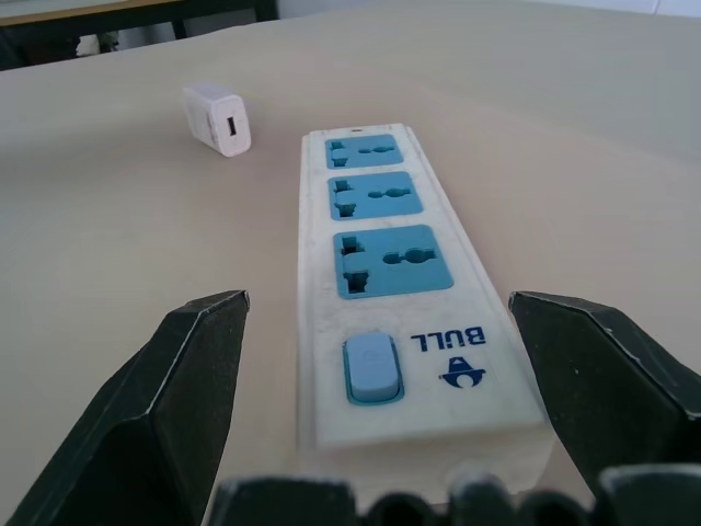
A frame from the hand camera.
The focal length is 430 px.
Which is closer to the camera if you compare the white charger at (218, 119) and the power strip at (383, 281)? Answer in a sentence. The power strip is nearer.
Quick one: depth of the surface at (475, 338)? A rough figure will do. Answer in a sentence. I'd say 11 cm.
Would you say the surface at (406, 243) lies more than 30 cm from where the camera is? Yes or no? no
